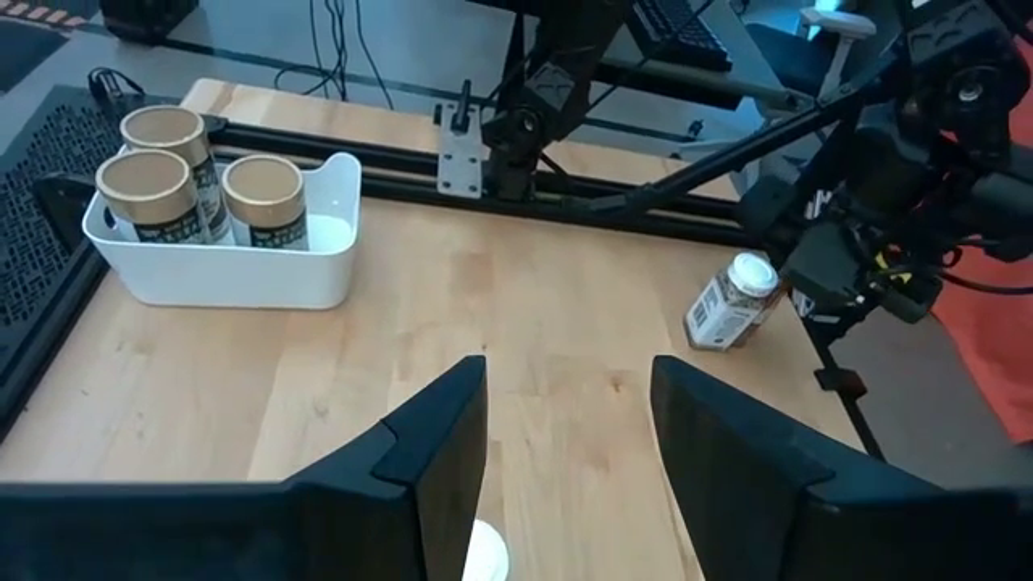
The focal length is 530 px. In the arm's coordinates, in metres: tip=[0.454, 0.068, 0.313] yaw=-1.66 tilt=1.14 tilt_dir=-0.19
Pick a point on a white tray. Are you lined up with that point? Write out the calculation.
White tray: at (225, 270)
Spot straight below the gripper: below the picture
Gap right in the picture ≈ -0.202 m
Gap up in the picture ≈ 0.245 m
Picture right, in the arm's axes = (cos(yaw), sin(yaw)) = (cos(-1.66), sin(-1.66)) = (-0.089, -0.996)
Picture up, in the arm's axes = (-sin(yaw), cos(yaw)) = (0.996, -0.089)
Move = gap right × picture right + gap up × picture up = -0.202 × (-0.089, -0.996) + 0.245 × (0.996, -0.089) = (0.262, 0.179) m
Target = tip + move = (0.454, 0.068) + (0.262, 0.179) = (0.716, 0.247) m
Length of the move = √(0.262² + 0.179²) = 0.317 m
Lined up (within 0.02 m)? 0.317 ≥ 0.02, so no
